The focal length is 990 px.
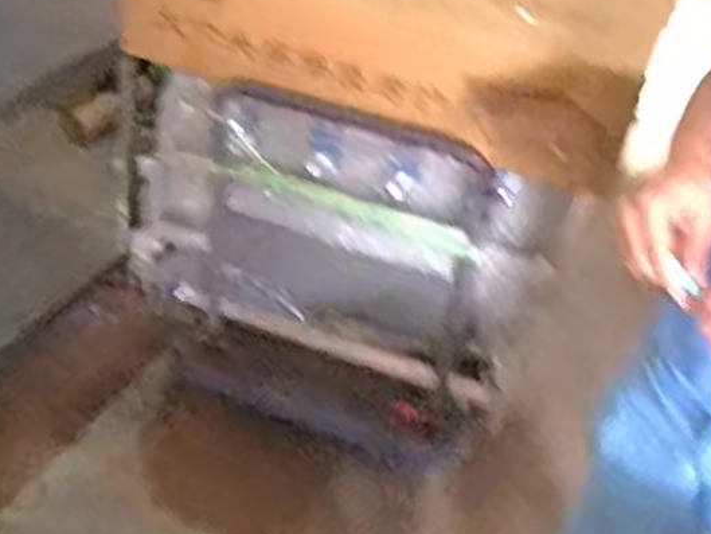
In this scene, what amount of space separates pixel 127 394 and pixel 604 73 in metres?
1.15

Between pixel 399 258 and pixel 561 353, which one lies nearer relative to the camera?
pixel 399 258

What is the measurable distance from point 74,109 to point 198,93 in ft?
2.48

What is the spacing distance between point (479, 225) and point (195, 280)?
2.066 ft

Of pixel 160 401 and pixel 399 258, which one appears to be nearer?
pixel 399 258

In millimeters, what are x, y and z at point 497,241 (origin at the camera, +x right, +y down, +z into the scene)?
(234, -42, 1673)

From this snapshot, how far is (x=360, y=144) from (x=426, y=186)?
0.13 meters

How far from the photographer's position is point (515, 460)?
179.6 centimetres

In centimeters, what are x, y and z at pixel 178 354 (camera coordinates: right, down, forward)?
(-37.3, 18.4, 206.5)

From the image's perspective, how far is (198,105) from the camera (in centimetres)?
179.6

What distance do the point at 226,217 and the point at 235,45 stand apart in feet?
1.10

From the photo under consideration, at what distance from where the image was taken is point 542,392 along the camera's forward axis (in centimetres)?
197.9

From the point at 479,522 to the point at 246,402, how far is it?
50.3 cm

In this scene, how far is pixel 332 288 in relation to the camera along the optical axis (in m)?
2.01

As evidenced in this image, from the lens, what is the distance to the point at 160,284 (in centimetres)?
196.1

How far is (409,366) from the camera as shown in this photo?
2.02 m

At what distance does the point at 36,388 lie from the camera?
2031 millimetres

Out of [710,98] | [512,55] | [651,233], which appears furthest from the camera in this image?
[512,55]

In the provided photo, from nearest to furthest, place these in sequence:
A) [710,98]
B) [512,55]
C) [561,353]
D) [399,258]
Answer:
[710,98], [512,55], [399,258], [561,353]

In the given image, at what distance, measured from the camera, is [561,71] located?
1.52 metres

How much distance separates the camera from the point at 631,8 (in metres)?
1.67

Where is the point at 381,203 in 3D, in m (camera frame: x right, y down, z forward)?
(0.043, -0.110, 1.754)
